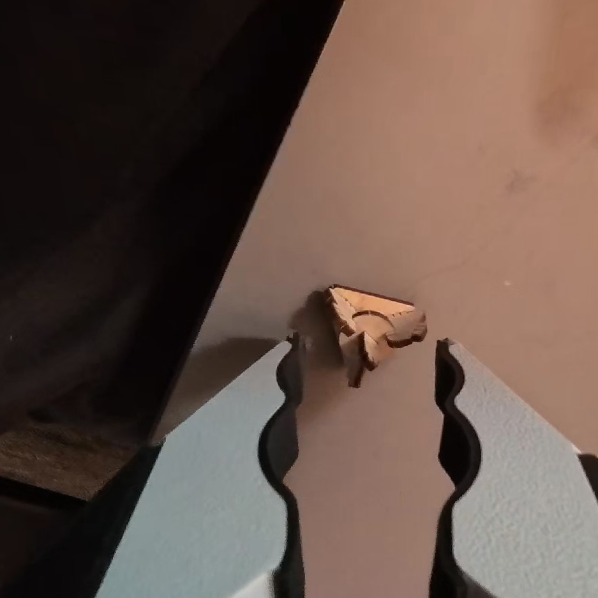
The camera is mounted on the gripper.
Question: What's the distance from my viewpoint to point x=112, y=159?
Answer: 5.7 inches

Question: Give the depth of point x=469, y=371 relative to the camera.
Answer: 4.4 inches

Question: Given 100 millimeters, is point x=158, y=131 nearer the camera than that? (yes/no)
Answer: no

